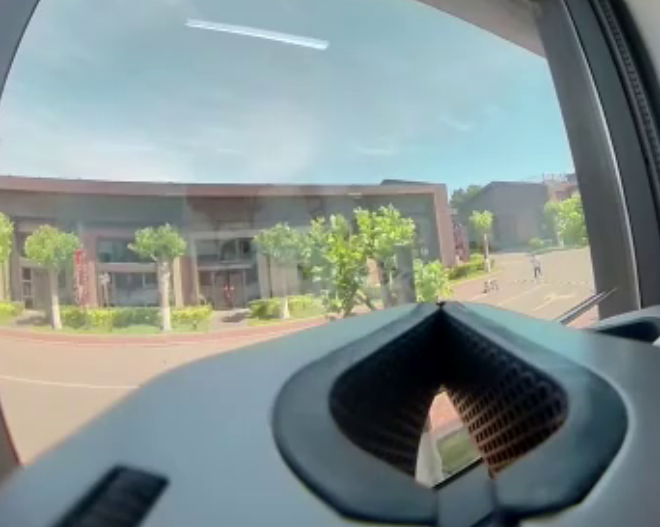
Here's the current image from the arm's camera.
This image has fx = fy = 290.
How far is point (371, 159) from where the picture was taken? -> Approximately 38.4 centimetres.
What's the distance to point (458, 394) from the camera position? -> The camera is 10.4 centimetres from point (458, 394).
In terms of depth, which comes first from the camera: point (425, 267) or point (543, 346)? -> Point (543, 346) sits closer.
Find the distance between point (346, 33) and the camera. -> Close to 34.0 centimetres.
